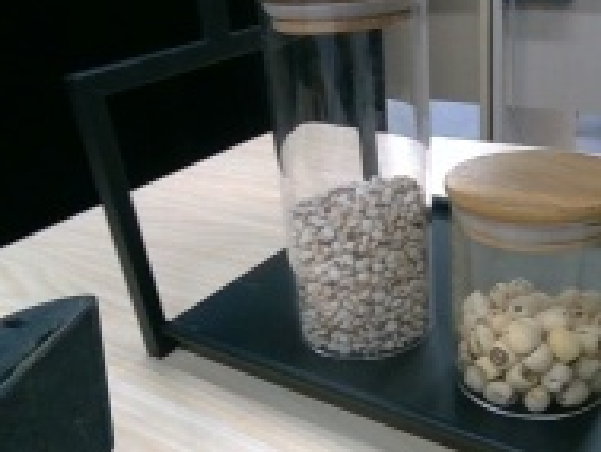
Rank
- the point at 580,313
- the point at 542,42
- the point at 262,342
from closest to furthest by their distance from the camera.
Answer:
the point at 580,313 < the point at 262,342 < the point at 542,42

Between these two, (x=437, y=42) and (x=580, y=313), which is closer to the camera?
(x=580, y=313)

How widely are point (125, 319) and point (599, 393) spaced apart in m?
0.25

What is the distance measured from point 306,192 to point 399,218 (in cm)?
3.8

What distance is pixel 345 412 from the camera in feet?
0.95

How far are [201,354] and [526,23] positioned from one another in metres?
1.74

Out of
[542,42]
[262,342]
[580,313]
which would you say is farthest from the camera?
[542,42]

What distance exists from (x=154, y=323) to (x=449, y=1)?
70.87 inches

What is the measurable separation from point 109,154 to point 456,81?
185.6 centimetres

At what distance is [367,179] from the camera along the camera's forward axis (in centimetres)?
26.9

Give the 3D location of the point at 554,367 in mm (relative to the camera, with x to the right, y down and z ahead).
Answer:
(93, 52, 242)

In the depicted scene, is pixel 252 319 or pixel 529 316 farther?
pixel 252 319

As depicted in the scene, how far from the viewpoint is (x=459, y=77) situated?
2.01m

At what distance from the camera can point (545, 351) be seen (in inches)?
9.46

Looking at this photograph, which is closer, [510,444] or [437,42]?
[510,444]

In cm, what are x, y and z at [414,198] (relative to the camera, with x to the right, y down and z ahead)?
(4.7, -1.1, 27.9)

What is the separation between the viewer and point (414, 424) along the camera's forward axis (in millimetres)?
261

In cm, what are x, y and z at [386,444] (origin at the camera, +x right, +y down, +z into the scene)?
(3.4, 8.7, 26.8)

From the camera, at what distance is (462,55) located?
1975 millimetres

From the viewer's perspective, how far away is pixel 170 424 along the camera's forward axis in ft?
0.98

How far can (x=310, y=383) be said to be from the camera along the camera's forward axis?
286 millimetres

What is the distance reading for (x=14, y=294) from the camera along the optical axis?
427mm

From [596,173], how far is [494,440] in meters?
0.10
